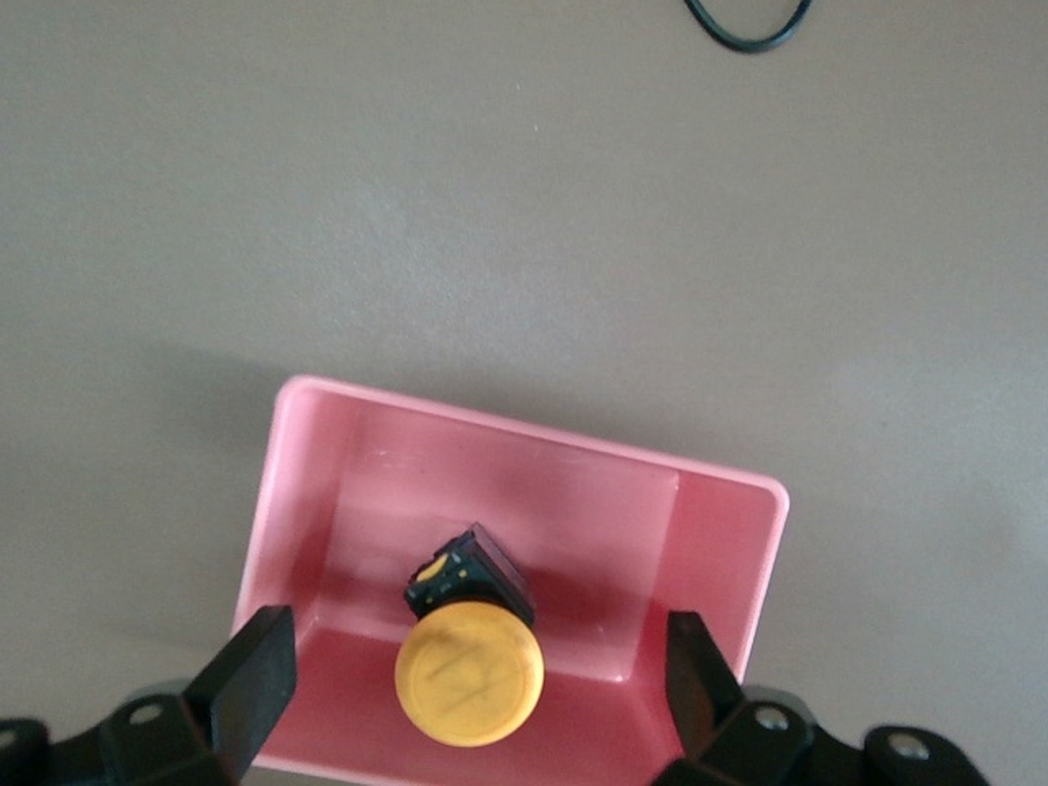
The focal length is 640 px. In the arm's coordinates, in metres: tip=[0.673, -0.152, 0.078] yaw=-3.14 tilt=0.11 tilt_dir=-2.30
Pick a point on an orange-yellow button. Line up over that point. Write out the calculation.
Orange-yellow button: pixel (469, 672)
Where the gripper would land: (486, 622)
Error right in the image ≈ -0.004 m
Error up in the image ≈ -0.012 m
Image right, in the arm's axes = (cos(yaw), sin(yaw)) = (cos(-3.14), sin(-3.14)) = (-1.000, -0.002)
Image up, in the arm's axes = (-sin(yaw), cos(yaw)) = (0.002, -1.000)
Move = error right · image right + error up · image up = -0.004 · (-1.000, -0.002) + (-0.012) · (0.002, -1.000) = (0.004, 0.012) m
Target = tip + move = (0.673, -0.152) + (0.004, 0.012) = (0.677, -0.140) m
Length of the move = √(0.004² + 0.012²) = 0.013 m
Lined up before moving (within 0.02 m)? 0.013 < 0.02, so yes
